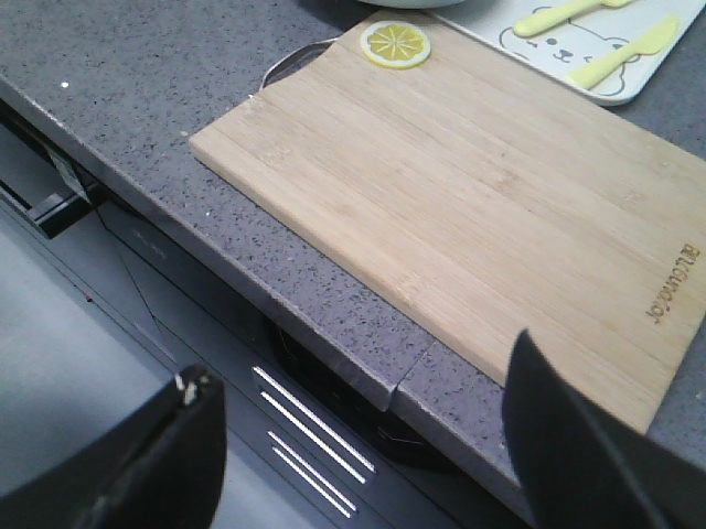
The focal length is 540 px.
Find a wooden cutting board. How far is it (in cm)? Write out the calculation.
Pixel: (493, 203)
Edge pixels: (262, 92), (699, 323)
Size in pixels = sqrt((699 - 262)**2 + (323 - 92)**2) = 494 px
Real size ~ 32.5 cm
Depth = focal length * real size / size in pixels = 540 * 32.5 / 494 = 35.5 cm
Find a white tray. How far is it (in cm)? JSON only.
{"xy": [591, 33], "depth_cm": 49.6}
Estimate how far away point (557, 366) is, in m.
0.300
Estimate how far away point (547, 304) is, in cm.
32.1
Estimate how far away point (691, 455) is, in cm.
29.4
